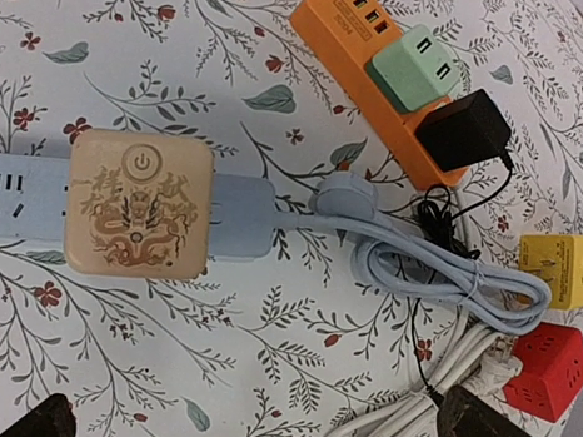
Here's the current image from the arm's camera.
Q: If you pan a magnifier upward starting at the photo's bottom edge, which of the teal socket or the red plug cube at [556, 372] does it pass over first?
A: the red plug cube
Q: Trimming one side off the image so that the beige cube plug adapter is cut out, which side goes, the left or right?
A: left
Q: A list sorted from nearest to farthest from the camera puts the beige cube plug adapter before the red plug cube at [556, 372]. Is that order correct or wrong?
A: correct
Q: Compared with the teal socket, which side edge of the frame is the beige cube plug adapter farther from, right or left?
A: right
Q: If the beige cube plug adapter were perfectly sharp in this shot, would any blur on the red plug cube at [556, 372] come from it being in front of the focus or behind the focus?
A: behind the focus
Q: If you're looking at the teal socket in the image and want to look at the red plug cube at [556, 372] next, which way do you shift your gaze, right or left?
A: right
